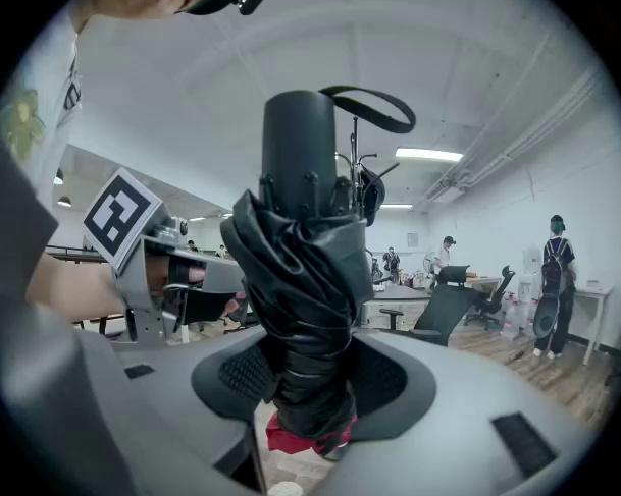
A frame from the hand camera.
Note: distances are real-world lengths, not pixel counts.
(1) How far would I have to move to get from point x=334, y=271 to point x=312, y=383 in a straight line?
Solution: 83 mm
(2) Please estimate how far point x=391, y=198 lies from point x=270, y=284.
Solution: 6016 mm
(3) Does the gap between the lens and point x=334, y=271 exceed 200 mm? (Y/N)
Solution: N
(4) I want the depth gap: how far behind point x=282, y=190 is point x=427, y=180?
Solution: 3427 mm
(5) Guess how far point x=391, y=198 is from the lens.
Solution: 5005 mm
(6) which one is more distant point x=390, y=266 or point x=312, y=383
Solution: point x=390, y=266
(7) Guess how far point x=270, y=284 is from the lens.
Solution: 72 mm
